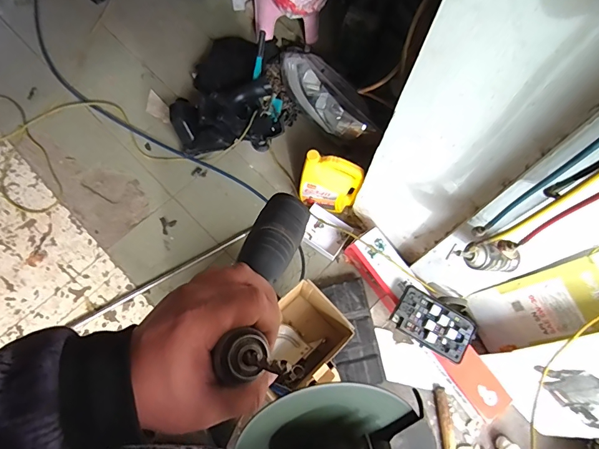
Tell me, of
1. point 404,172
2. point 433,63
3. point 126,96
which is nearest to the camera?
point 433,63

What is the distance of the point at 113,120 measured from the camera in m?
1.62

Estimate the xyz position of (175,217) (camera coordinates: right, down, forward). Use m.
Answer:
(-0.460, -0.027, 1.492)

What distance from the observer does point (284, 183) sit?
1.63 metres

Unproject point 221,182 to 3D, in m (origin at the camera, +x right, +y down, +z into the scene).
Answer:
(-0.300, -0.161, 1.541)

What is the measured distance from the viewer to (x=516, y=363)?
1.24m

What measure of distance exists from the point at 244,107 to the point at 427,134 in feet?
2.79

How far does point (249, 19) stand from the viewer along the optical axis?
1.86 meters

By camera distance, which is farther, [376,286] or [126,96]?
[126,96]

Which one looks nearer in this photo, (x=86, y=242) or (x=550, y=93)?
(x=550, y=93)

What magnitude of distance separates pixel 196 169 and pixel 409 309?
3.071 ft

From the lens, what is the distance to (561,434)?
1.28 metres

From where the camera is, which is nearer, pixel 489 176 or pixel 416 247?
pixel 489 176

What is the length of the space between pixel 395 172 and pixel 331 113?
621 millimetres

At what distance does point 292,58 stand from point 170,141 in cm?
60.8

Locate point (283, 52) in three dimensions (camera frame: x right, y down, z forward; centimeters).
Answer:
(-6.8, -74.1, 172.5)

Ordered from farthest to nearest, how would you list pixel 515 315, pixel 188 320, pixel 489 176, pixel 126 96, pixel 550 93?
pixel 126 96 > pixel 515 315 > pixel 489 176 > pixel 550 93 > pixel 188 320

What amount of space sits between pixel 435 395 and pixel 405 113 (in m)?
0.96

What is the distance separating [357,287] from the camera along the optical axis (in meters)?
1.40

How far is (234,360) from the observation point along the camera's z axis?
0.26 metres

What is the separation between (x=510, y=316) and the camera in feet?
4.17

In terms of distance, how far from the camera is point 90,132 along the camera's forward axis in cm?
160.5

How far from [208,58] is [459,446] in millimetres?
1733
